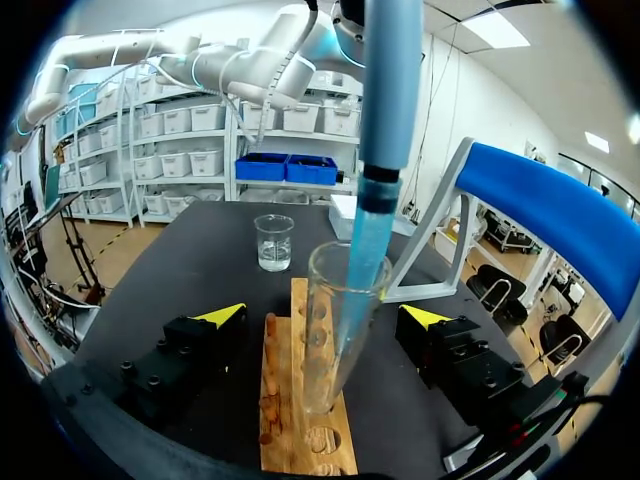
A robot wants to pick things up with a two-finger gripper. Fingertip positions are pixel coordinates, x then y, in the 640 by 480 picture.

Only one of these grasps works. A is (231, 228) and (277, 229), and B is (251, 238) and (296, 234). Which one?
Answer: B

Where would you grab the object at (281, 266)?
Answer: [[249, 237], [299, 238]]

